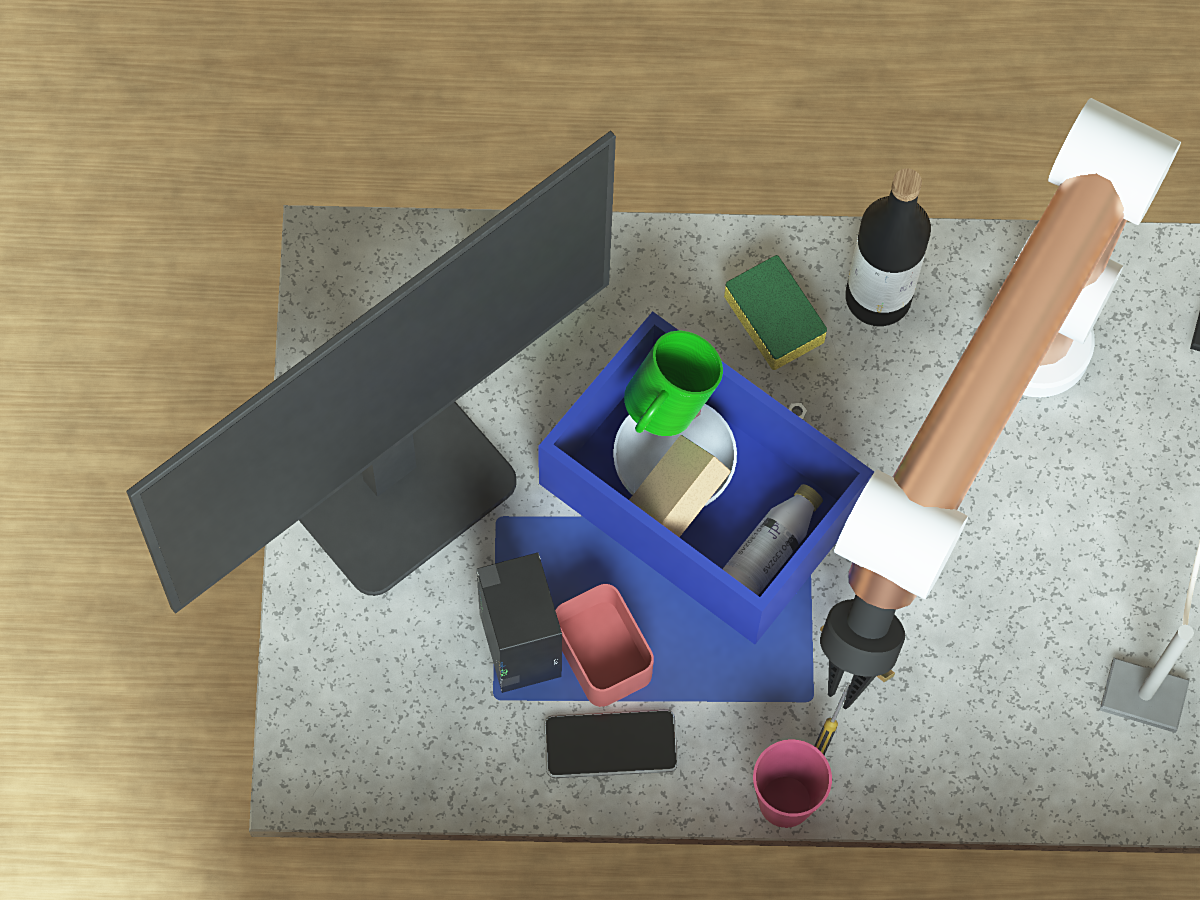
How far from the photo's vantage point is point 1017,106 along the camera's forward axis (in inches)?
170.18

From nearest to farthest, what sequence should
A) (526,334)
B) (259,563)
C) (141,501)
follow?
(141,501) → (526,334) → (259,563)

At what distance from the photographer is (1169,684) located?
3336mm

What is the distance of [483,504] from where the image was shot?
340.1 cm

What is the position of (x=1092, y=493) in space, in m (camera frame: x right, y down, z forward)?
(0.547, 0.048, 3.427)

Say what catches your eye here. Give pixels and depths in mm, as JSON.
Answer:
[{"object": "cup", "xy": [791, 782], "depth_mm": 3302}, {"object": "bottle", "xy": [774, 540], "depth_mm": 3347}]

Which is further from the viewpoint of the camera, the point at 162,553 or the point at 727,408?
the point at 727,408

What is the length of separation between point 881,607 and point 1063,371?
0.476 meters

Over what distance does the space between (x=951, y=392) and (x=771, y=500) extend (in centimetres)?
38.3

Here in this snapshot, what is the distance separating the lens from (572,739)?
10.863ft

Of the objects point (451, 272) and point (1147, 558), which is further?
point (1147, 558)

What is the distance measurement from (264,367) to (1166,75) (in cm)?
132.9

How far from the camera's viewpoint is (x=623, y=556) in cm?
339.2

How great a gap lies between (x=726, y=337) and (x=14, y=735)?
3.741 feet

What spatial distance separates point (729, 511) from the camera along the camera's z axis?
340.9 cm

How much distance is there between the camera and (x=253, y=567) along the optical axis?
13.348 ft

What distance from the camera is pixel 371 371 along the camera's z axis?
3.051 meters

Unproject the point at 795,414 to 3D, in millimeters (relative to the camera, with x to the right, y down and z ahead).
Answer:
(211, -38, 3325)
